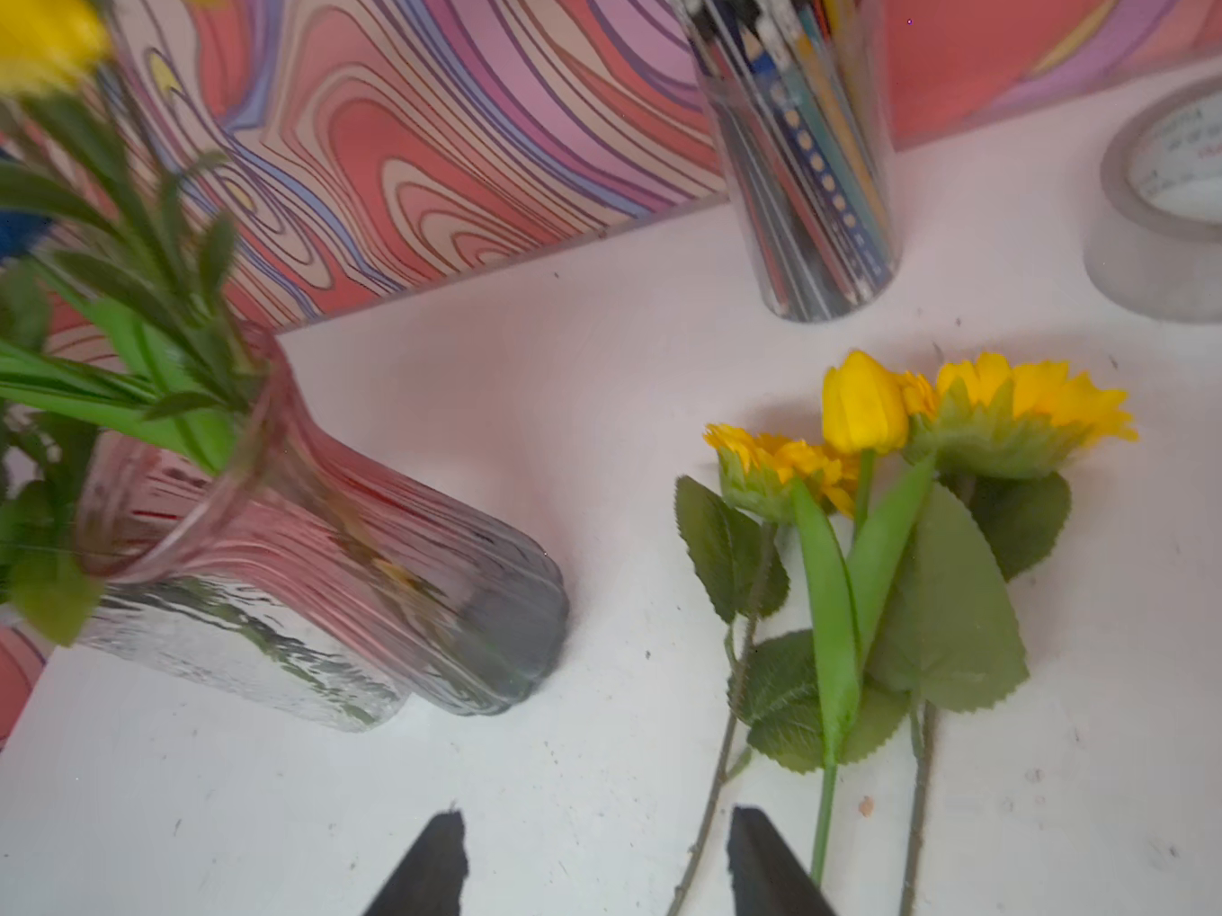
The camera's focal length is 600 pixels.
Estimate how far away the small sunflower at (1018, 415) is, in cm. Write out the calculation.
Real size ≈ 4.6 cm
Endpoints: (1012, 367), (1026, 478)
Size in the image = sqrt((1026 - 1012)^2 + (478 - 367)^2) = 112 px
Distance from the camera = focal length * real size / size in the image = 600 * 4.6 / 112 = 24.6 cm
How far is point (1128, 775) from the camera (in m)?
0.226
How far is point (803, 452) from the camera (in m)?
0.273
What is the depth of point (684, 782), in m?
0.296
